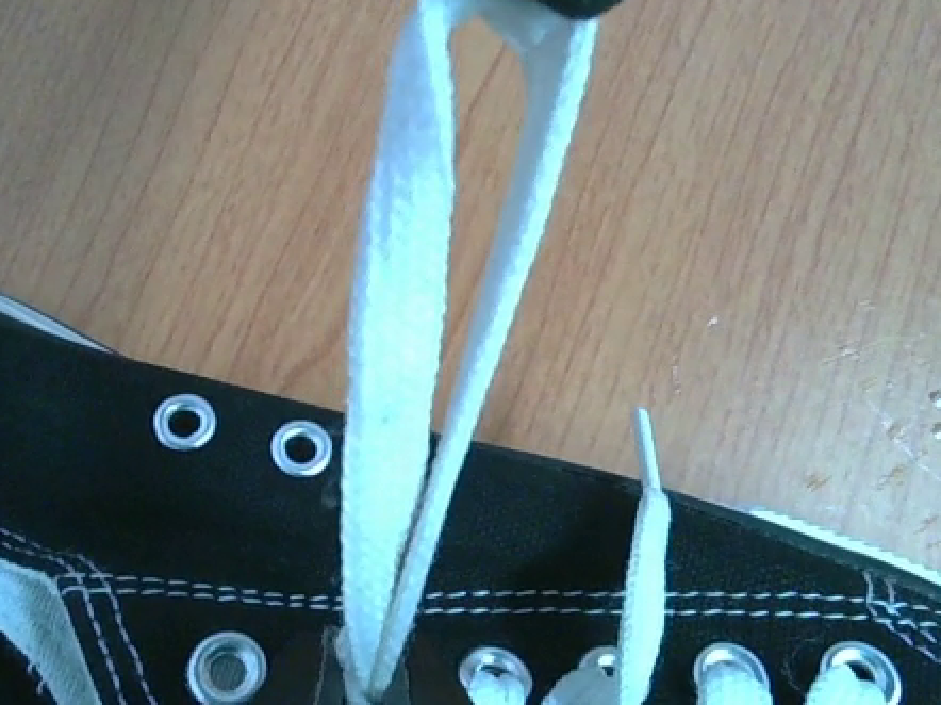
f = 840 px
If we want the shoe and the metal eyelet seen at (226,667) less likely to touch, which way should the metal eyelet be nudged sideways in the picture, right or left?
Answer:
right
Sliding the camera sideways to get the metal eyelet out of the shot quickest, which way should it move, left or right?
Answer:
right
